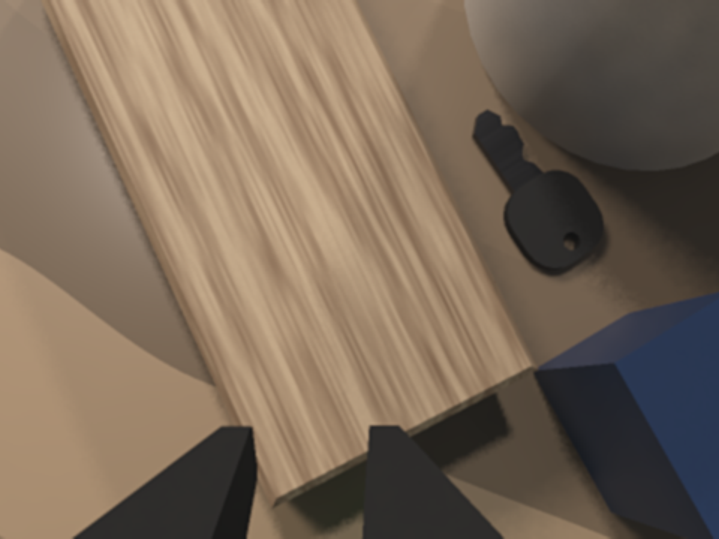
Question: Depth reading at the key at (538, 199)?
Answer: 156 millimetres

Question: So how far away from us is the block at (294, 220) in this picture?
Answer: 121 millimetres

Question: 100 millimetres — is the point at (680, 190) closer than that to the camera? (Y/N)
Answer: N

